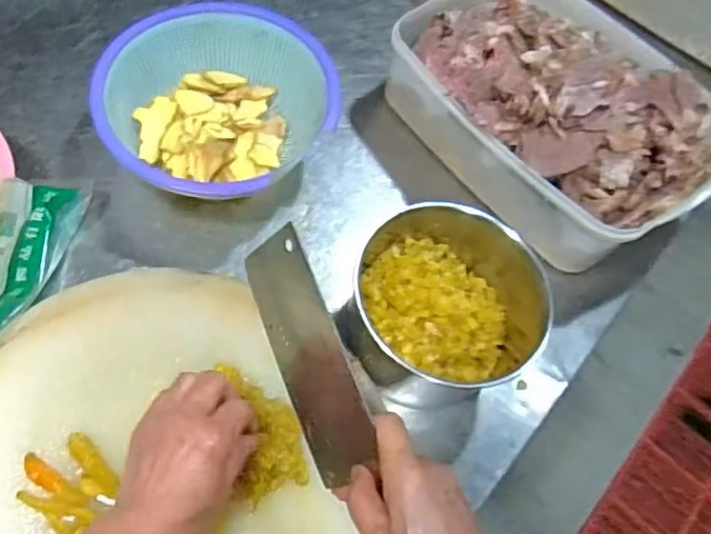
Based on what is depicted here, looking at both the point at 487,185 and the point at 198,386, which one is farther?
the point at 487,185

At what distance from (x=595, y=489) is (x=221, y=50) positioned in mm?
1157

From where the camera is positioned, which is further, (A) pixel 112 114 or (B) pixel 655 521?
(B) pixel 655 521

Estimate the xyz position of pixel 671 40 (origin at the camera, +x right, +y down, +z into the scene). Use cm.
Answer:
(38.7, -28.7, 84.6)

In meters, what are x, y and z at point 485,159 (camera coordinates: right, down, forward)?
(0.122, -0.107, 0.643)

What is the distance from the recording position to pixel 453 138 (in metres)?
0.670

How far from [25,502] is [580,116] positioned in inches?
22.60

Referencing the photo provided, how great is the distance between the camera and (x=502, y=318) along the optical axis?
609 mm

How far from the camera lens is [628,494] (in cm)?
142.1

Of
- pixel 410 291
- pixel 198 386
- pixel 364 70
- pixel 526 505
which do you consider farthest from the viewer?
pixel 526 505

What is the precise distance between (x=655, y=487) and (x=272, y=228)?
3.782 ft

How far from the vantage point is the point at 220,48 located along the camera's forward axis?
69.4 centimetres

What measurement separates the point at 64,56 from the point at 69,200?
0.747 feet

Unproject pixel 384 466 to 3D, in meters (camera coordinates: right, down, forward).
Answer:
(0.014, 0.116, 0.392)

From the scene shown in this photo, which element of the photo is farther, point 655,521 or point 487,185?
point 655,521

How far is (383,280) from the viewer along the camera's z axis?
584 millimetres

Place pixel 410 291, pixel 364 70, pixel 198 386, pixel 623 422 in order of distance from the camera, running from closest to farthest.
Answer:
pixel 198 386
pixel 410 291
pixel 364 70
pixel 623 422

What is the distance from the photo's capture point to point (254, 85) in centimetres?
69.0

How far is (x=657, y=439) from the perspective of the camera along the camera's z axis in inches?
59.21

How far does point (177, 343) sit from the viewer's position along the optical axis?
547mm

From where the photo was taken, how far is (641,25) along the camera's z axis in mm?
848

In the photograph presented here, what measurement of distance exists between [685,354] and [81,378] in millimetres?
1453

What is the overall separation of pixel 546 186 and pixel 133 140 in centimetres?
40.6
